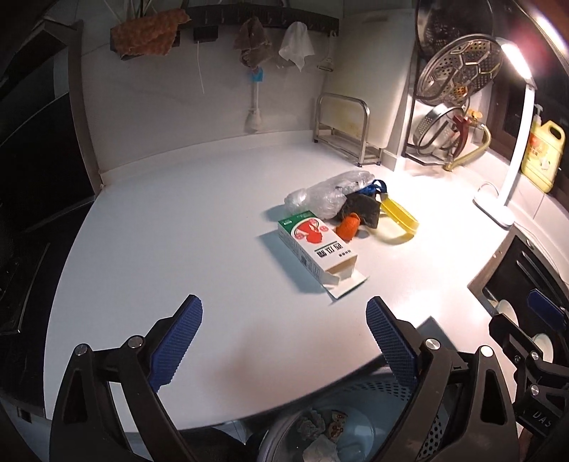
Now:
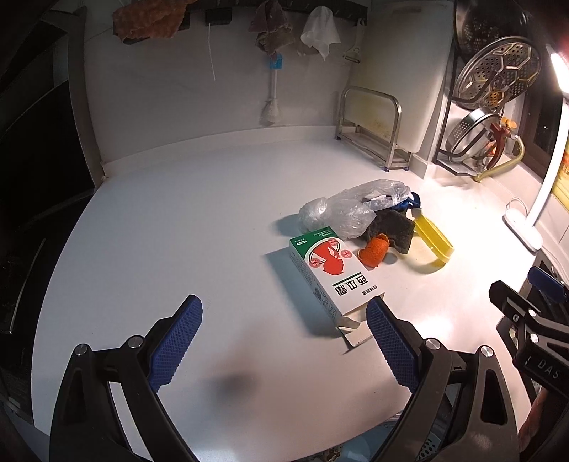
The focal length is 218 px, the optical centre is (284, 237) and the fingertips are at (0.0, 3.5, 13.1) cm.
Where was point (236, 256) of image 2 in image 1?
[234, 239]
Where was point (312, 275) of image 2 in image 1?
[298, 246]
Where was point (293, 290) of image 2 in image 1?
[283, 261]
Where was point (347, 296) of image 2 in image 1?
[327, 258]
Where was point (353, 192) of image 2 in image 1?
[327, 182]
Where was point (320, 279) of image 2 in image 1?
[305, 247]
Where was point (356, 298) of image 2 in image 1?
[334, 259]
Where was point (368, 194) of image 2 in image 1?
[340, 183]
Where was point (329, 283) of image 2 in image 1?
[312, 249]
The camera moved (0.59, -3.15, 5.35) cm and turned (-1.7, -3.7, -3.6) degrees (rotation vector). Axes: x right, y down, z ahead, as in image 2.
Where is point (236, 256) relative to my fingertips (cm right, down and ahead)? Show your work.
Same point in image 1: (234, 239)
Lens distortion: small
Corrected for the turn = (234, 239) rotated by (1.7, 3.7, 3.6) degrees = (249, 230)
Disparity in y = 230 - 256 = -26 px
Pixels from centre = 230 - 237 = -7 px
Depth = (focal length × move down - pixels from centre × move ahead) / disparity = (218 × (-3.15) - (-7) × 5.35) / (-26) = (-686.7 - (-37.45)) / (-26) = -649.25 / (-26) = 25.0 cm
Right of the camera = (x - centre x) × depth / focal length = (236 - 284) × 25.0 / 218 = -5.5 cm
Down from the camera = (y - centre y) × depth / focal length = (256 - 237) × 25.0 / 218 = 2.2 cm
From the fingertips = (right, down, depth) - fingertips = (-5.5, 2.2, 25.0) - (0.0, 3.5, 13.1) = (-5.5, -1.3, 11.9) cm
Between the fingers? no
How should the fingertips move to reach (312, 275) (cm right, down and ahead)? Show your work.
Same point in image 1: (298, 246)
Lens distortion: small
Corrected for the turn = (298, 246) rotated by (1.7, 3.7, 3.6) degrees = (312, 241)
Disparity in y = 241 - 275 = -34 px
Pixels from centre = 241 - 237 = 4 px
Depth = (focal length × move down - pixels from centre × move ahead) / disparity = (218 × (-3.15) - 4 × 5.35) / (-34) = (-686.7 - 21.4) / (-34) = -708.1 / (-34) = 20.8 cm
Right of the camera = (x - centre x) × depth / focal length = (312 - 284) × 20.8 / 218 = 2.7 cm
Down from the camera = (y - centre y) × depth / focal length = (275 - 237) × 20.8 / 218 = 3.6 cm
From the fingertips = (right, down, depth) - fingertips = (2.7, 3.6, 20.8) - (0.0, 3.5, 13.1) = (2.7, 0.1, 7.7) cm
Between the fingers? no
